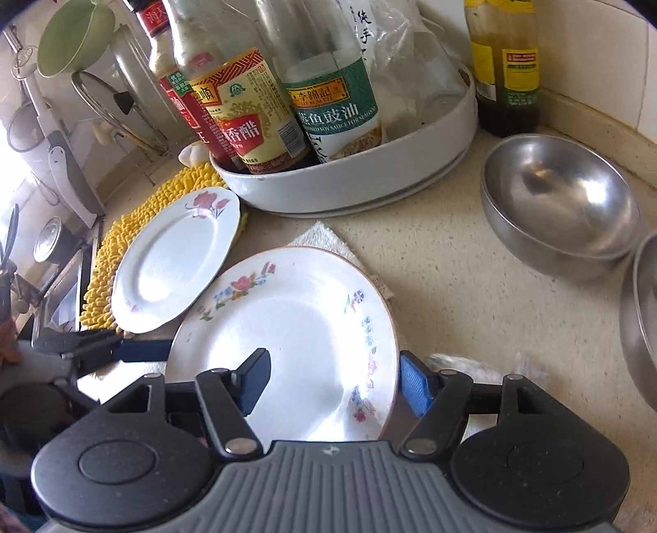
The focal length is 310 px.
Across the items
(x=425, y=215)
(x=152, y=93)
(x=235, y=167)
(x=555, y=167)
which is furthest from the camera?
(x=152, y=93)

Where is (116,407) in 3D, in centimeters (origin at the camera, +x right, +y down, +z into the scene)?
(-5.7, 3.3, 6.2)

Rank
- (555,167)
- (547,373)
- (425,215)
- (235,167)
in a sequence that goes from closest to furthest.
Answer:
(547,373) < (555,167) < (425,215) < (235,167)

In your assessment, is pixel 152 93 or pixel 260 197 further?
pixel 152 93

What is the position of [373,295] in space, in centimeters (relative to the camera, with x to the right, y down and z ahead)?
(2.1, 0.6, 14.8)

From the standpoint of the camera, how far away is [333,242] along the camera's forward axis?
0.746 feet

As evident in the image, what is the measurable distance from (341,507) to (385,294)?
0.529 ft

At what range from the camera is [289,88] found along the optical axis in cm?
17.2

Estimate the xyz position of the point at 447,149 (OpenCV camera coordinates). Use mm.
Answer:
(92, -105, 213)

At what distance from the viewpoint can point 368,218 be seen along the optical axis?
0.785 ft

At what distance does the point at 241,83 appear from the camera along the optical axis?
0.165 meters

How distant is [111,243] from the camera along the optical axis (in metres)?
0.338

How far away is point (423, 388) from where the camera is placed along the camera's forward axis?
9.9 cm

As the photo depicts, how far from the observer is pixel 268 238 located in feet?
0.863

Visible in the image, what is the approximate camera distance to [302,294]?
20.0 centimetres

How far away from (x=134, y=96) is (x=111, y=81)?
0.320 ft

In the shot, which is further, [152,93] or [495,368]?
[152,93]

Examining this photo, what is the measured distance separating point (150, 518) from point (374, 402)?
0.350ft

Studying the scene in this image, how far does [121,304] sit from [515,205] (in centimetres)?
34.3

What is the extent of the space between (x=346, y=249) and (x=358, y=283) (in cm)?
6.9

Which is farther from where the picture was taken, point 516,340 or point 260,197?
point 260,197

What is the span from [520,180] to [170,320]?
0.900 ft

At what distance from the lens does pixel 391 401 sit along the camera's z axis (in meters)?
0.119
